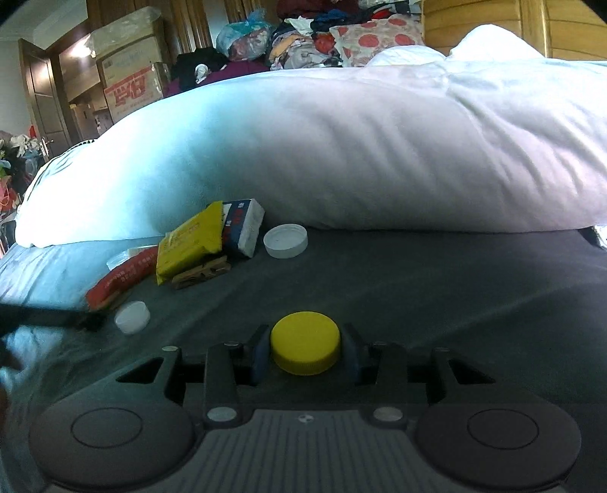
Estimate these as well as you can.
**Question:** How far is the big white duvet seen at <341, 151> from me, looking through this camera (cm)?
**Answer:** 24.3

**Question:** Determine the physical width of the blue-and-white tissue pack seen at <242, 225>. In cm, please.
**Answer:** 3.6

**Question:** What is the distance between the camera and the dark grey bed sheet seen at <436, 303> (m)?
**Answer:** 0.192

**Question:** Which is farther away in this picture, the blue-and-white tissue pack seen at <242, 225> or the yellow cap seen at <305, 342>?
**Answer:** blue-and-white tissue pack

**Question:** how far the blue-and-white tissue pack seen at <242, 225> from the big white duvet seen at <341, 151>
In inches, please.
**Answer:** 4.5

